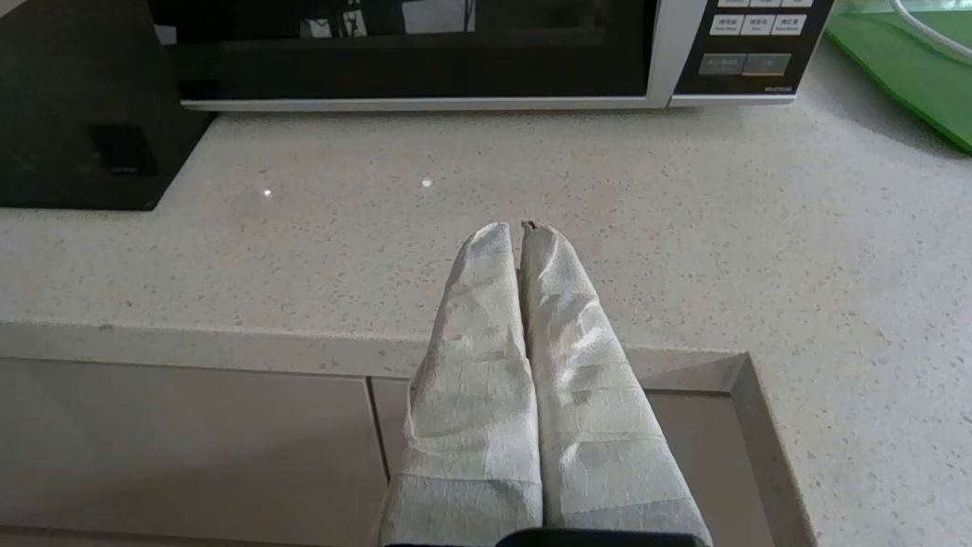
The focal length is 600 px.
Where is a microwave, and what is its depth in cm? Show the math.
Pixel: (308, 26)
Edges: (155, 26), (823, 26)
Apparent size = 823 - 155 = 668 px
Physical size ≈ 48.5 cm
Distance = focal length * physical size / apparent size = 600 * 48.5 / 668 = 43.6 cm
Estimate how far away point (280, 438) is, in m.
0.418
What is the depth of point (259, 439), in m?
0.420
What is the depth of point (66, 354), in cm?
36.9
